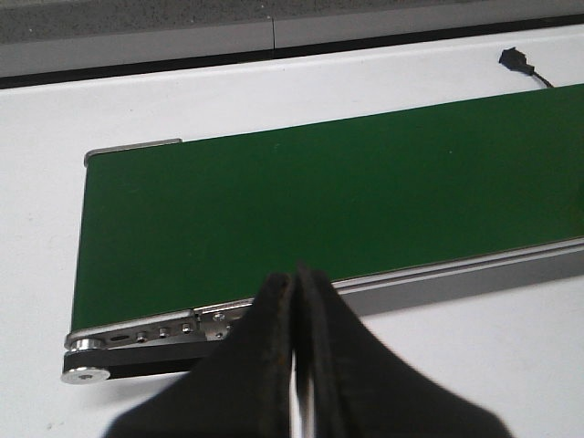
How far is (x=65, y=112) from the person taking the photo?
494 millimetres

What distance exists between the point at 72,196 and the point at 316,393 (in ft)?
1.348

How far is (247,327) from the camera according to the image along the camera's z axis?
8.6cm

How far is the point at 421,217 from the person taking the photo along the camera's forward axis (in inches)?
12.96

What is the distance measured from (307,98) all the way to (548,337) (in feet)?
1.073

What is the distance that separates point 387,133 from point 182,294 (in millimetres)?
210

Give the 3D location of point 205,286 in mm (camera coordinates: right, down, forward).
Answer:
(-58, 59, 299)

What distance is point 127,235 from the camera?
1.061ft

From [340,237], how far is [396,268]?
4.4cm

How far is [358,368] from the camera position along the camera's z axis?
0.231ft

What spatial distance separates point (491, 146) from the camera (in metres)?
0.370

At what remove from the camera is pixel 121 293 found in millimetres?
297

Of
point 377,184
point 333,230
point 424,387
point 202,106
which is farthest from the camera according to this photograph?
point 202,106

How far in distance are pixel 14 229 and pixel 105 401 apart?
0.185m

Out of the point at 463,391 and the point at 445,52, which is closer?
the point at 463,391

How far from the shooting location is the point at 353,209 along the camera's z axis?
33.5 centimetres

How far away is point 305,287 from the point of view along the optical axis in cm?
10.6

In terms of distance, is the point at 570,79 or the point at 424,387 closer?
the point at 424,387

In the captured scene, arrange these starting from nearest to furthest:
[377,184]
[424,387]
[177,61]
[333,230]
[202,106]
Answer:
[424,387] < [333,230] < [377,184] < [202,106] < [177,61]

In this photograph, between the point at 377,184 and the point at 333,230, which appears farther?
the point at 377,184

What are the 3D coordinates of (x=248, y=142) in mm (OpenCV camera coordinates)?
(-37, -47, 375)

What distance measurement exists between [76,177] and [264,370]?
1.406 feet

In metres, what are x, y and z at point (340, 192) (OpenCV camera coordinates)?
(0.037, -0.004, 0.344)
